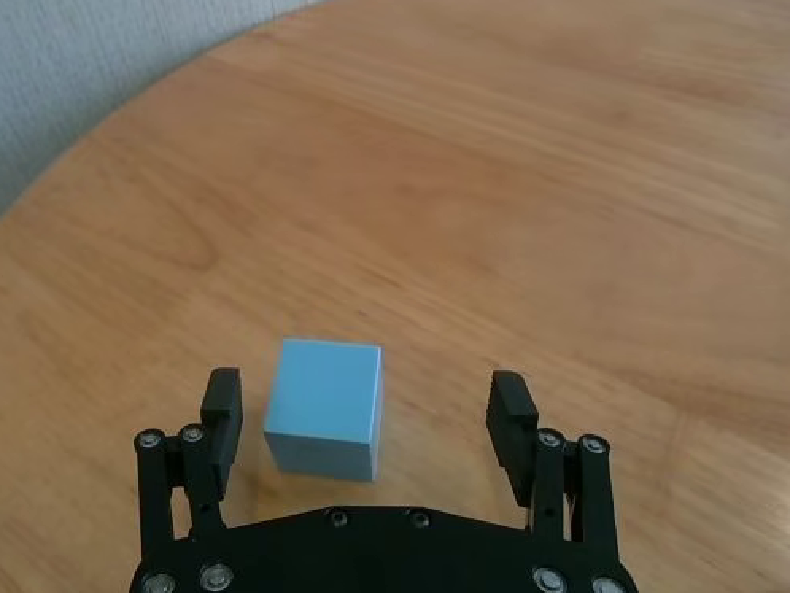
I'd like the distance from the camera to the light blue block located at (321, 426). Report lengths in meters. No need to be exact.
Around 0.17 m.
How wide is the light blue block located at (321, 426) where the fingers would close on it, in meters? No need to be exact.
Around 0.03 m.
